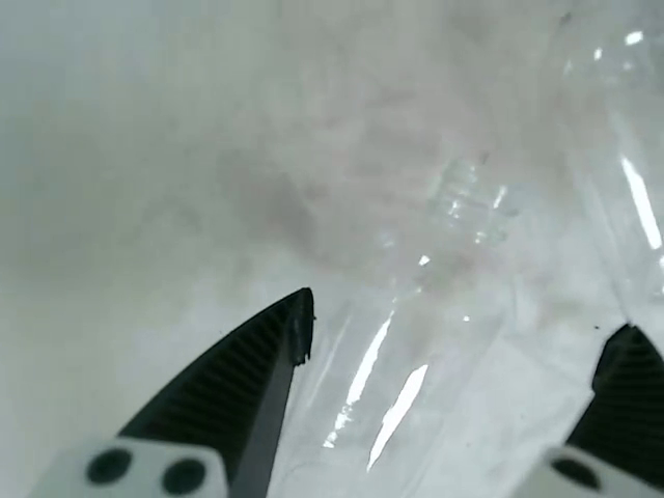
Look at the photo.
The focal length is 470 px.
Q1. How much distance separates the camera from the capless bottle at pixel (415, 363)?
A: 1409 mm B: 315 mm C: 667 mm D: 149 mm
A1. D

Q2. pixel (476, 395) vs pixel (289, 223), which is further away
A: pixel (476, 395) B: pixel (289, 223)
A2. A

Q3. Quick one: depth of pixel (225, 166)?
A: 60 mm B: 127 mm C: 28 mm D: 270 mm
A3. B

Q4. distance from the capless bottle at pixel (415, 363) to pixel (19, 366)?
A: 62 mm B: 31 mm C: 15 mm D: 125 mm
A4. D

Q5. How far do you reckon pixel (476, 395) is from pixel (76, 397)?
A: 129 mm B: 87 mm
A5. A

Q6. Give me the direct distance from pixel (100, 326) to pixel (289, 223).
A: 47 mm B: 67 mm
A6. B

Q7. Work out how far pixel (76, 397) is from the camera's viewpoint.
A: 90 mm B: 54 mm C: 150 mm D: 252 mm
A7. C

